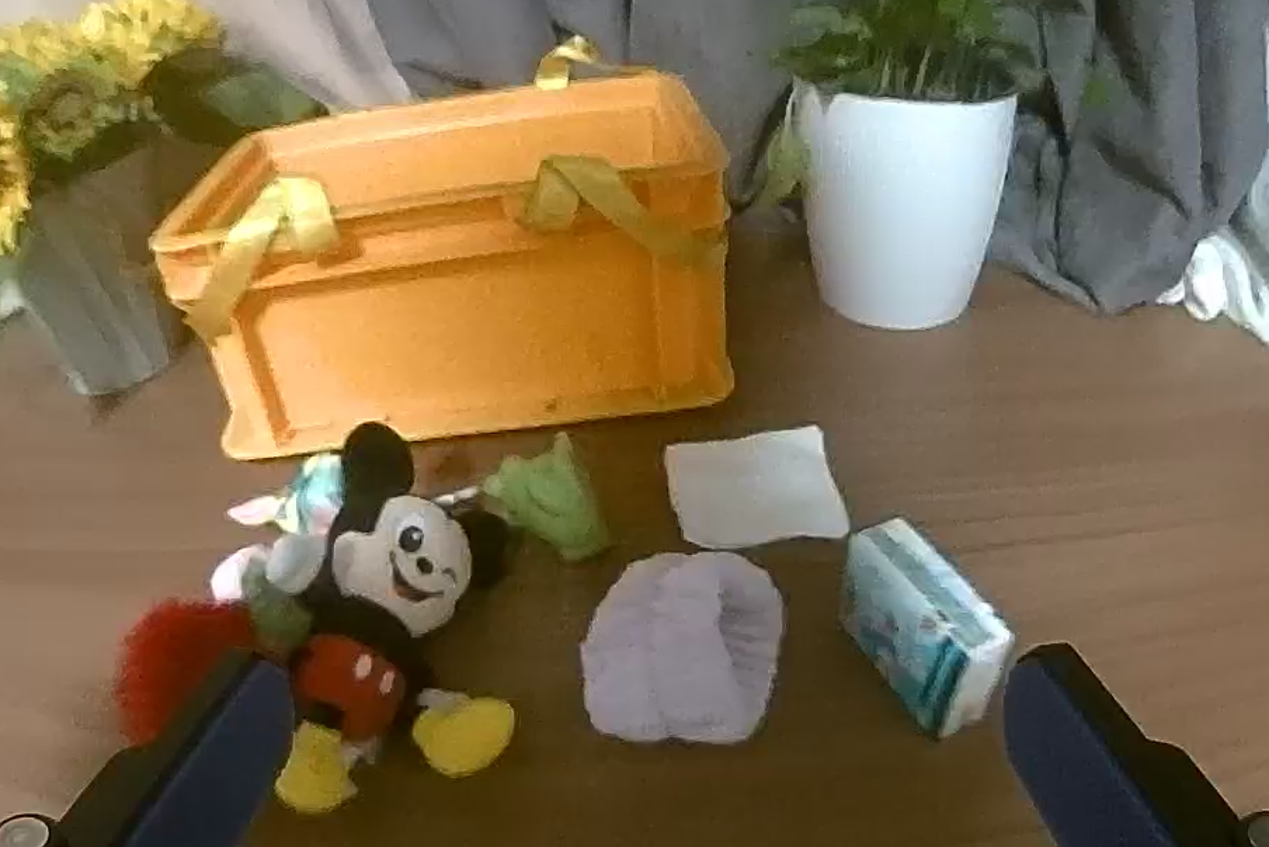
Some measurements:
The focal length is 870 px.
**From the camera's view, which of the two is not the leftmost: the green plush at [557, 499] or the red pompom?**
the green plush

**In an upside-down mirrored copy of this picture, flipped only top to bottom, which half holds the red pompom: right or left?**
left

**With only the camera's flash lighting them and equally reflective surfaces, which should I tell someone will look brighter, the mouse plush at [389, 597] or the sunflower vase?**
the mouse plush

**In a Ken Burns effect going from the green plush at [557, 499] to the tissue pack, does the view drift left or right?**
right

